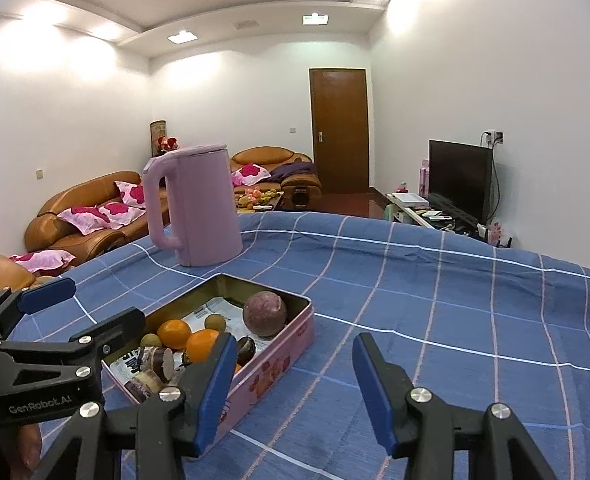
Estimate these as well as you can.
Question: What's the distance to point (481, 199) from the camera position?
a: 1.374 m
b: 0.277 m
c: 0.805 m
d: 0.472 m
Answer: a

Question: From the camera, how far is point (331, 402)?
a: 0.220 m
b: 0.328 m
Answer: a

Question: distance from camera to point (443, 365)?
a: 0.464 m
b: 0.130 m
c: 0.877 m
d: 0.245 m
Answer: d

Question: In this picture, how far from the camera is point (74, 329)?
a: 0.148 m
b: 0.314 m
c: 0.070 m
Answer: b

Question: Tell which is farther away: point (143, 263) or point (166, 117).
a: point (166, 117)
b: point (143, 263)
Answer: a

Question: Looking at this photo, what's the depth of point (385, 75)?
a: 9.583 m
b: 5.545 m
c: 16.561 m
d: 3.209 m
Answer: d

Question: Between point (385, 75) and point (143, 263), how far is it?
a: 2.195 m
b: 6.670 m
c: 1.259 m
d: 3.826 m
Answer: d

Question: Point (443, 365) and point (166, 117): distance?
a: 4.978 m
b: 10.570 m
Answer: a

